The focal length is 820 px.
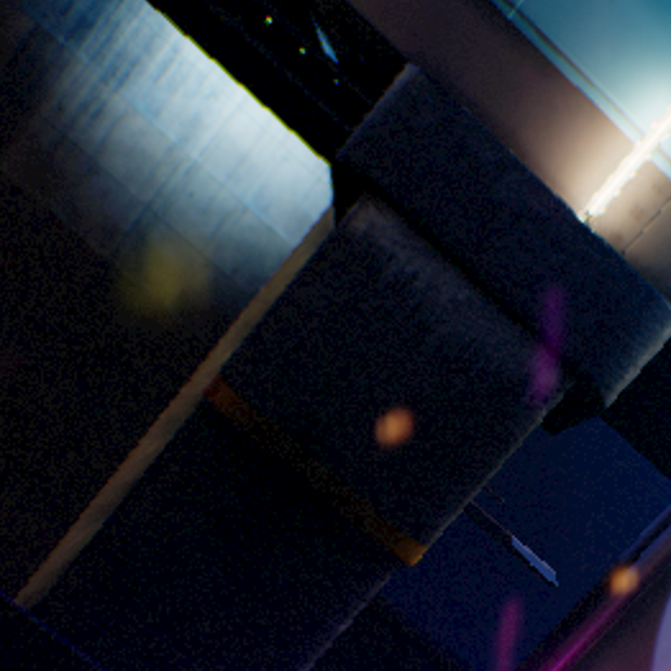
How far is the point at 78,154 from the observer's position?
2115 cm

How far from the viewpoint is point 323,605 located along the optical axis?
10.2 m

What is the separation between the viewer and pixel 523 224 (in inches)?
376

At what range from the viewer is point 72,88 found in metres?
21.2

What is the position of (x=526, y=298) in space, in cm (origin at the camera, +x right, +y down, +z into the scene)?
(222, -42, 952)

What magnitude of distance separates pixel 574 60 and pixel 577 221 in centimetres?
209

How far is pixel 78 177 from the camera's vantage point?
21147 mm

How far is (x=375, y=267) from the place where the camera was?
999 cm

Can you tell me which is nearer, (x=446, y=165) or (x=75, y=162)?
(x=446, y=165)

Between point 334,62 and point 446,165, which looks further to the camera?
point 334,62

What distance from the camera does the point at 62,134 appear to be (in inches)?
836

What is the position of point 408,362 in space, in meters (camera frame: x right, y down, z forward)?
(0.90, 0.35, 9.89)

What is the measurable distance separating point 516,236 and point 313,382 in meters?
2.91

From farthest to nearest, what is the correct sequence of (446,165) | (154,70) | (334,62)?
1. (154,70)
2. (334,62)
3. (446,165)

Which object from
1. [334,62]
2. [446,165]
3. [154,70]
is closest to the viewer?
[446,165]

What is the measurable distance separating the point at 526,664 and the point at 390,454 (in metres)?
4.11

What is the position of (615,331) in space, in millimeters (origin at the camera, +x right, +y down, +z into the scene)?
(3253, -69, 9294)

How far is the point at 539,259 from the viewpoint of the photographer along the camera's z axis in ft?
31.2

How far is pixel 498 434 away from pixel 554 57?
14.8 feet

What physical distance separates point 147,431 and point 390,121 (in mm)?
12863

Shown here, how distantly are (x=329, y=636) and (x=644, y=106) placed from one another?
7584mm

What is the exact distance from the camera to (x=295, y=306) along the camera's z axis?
10238 mm
